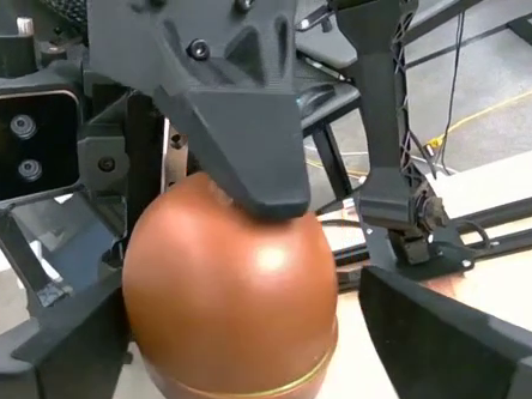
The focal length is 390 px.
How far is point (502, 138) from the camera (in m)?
1.77
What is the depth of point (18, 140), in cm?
13.5
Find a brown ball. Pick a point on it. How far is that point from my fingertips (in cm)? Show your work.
Where the fingertips would meet: pixel (252, 282), depth ≈ 10.9 cm
Brown ball: pixel (229, 288), depth ≈ 7.6 cm
Ahead = object depth − fingertip depth = 7.6 − 10.9 = -3.3 cm
Right of the fingertips ≈ -0.8 cm
Down from the fingertips ≈ -0.4 cm
Total distance = √(ahead² + right² + down²) = √((-3.3)² + (-0.8)² + (-0.4)²) = 3.4 cm
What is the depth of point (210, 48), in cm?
9.9
